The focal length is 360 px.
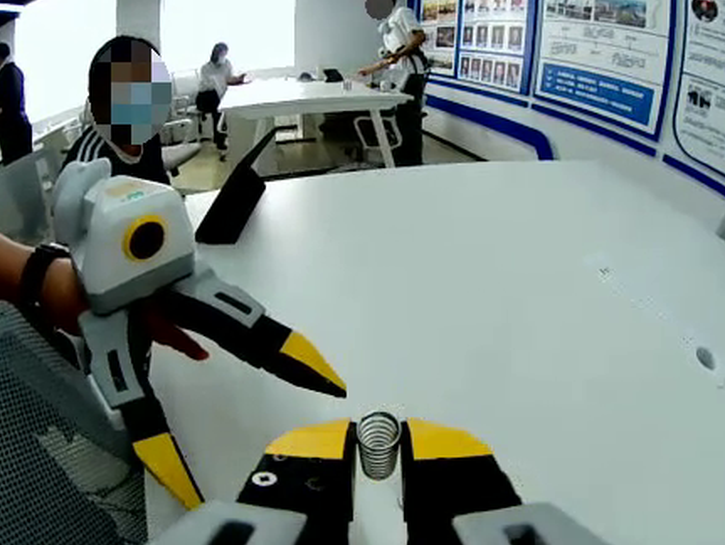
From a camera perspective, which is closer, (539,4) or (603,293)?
(603,293)

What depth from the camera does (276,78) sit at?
12.658ft

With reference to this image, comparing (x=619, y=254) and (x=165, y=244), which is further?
(x=619, y=254)

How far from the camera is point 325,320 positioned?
0.368 m

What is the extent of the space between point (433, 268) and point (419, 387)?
0.189 m

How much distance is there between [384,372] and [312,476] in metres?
0.245

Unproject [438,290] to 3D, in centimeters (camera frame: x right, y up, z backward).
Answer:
(8.9, -2.1, -41.2)

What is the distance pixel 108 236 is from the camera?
0.477 ft

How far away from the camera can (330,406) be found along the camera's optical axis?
11.06 inches

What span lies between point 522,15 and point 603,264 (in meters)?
2.865

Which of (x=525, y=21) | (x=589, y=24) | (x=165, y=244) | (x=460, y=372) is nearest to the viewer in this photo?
(x=165, y=244)

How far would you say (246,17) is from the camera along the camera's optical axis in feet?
10.787

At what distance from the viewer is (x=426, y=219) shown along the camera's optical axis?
0.563 meters

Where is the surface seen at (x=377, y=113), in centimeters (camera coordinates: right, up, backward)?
(8.6, 97.0, -201.6)

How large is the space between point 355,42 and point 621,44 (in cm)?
334.3

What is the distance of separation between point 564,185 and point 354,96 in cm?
153.9

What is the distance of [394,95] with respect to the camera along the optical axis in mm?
1989

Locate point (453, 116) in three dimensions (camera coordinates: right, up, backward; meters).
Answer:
(1.002, 1.729, -3.588)

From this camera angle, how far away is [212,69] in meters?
3.104

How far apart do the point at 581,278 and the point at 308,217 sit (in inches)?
16.76

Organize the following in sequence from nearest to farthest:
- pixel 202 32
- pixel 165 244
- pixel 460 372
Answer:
1. pixel 165 244
2. pixel 460 372
3. pixel 202 32

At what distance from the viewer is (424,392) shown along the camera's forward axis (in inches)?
11.48

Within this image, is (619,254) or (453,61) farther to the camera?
(453,61)
